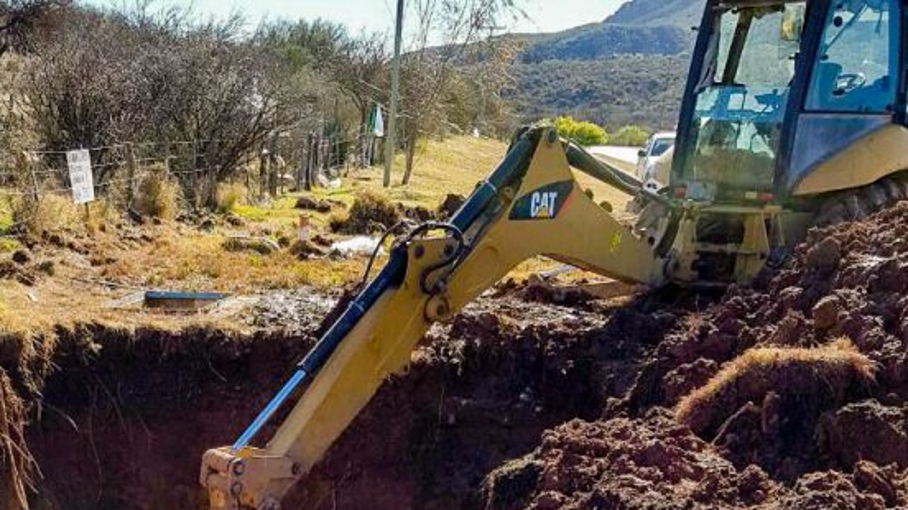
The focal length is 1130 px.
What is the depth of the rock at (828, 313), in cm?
635.9
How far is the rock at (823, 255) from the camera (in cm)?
707.0
